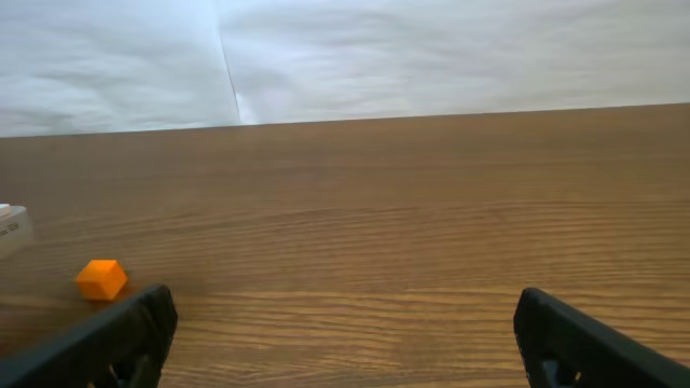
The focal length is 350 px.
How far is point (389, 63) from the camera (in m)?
0.575
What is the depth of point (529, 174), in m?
0.451
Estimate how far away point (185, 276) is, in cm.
34.9
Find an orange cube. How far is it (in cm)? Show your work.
Pixel: (101, 277)
Opposite edges: (101, 259), (101, 300)
Span in the image = 300 - 259 = 41 px
Real span ≈ 3.8 cm
Distance from the camera = focal length × real span / span in the image = 350 × 3.8 / 41 = 32.4 cm
